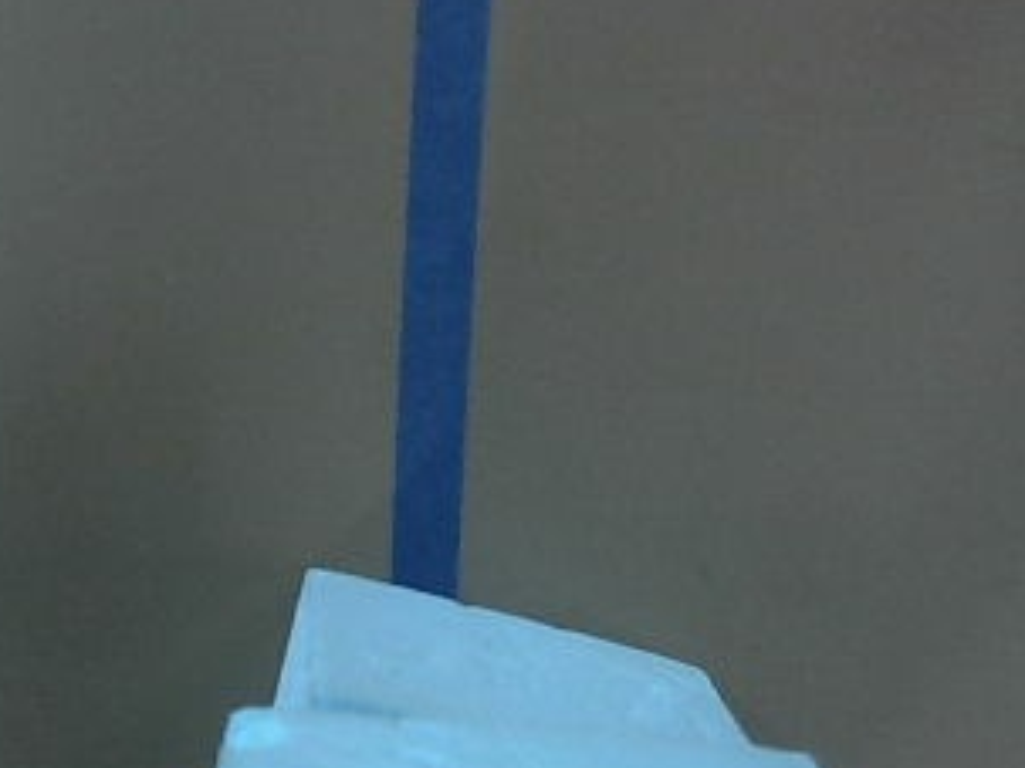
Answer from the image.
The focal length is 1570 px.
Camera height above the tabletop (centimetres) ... 22.4
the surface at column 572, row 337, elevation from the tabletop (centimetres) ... 0.0
